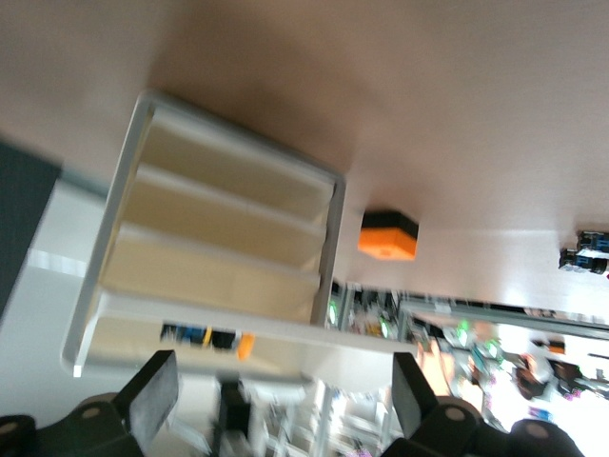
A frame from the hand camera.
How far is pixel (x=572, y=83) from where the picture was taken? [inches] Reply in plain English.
The z-distance from the camera to pixel (x=572, y=83) is 10.7 inches.

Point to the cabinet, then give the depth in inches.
(x=229, y=218), 17.9 inches

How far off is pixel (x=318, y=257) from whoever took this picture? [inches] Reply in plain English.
From the lens, pixel (x=318, y=257) is about 20.2 inches away.

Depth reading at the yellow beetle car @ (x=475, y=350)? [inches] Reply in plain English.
I can't tell, because I don't see any yellow beetle car.

